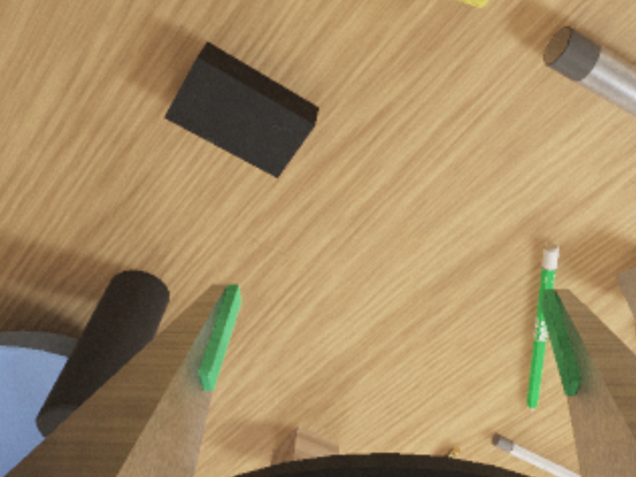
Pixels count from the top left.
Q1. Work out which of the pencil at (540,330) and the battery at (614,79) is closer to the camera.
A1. the battery

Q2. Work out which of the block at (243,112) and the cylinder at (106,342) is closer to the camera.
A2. the block

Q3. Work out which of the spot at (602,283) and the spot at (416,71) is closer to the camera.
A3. the spot at (416,71)

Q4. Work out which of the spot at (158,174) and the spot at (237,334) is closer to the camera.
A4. the spot at (158,174)

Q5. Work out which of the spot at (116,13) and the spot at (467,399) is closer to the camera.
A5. the spot at (116,13)

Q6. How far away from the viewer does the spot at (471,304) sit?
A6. 13.5 in

